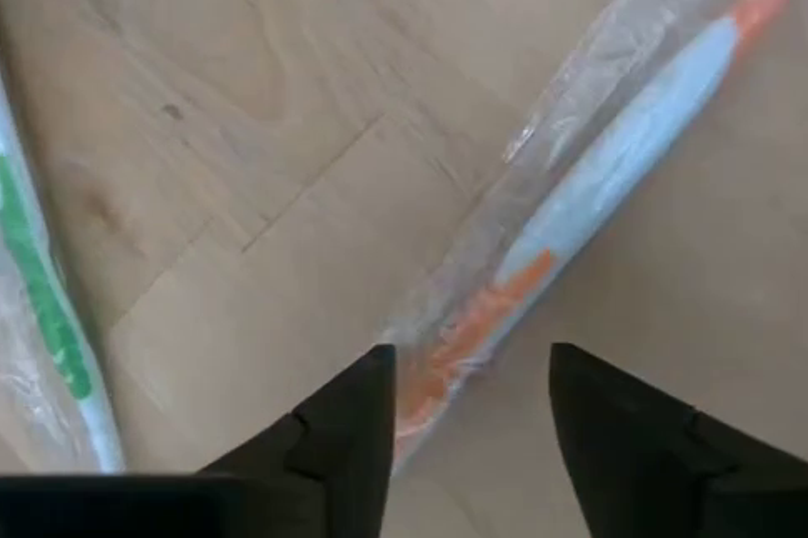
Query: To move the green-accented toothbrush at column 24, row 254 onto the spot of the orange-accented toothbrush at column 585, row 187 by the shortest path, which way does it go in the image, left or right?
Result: right
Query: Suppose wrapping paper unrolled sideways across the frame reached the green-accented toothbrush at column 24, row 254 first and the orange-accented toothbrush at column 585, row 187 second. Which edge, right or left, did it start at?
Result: left
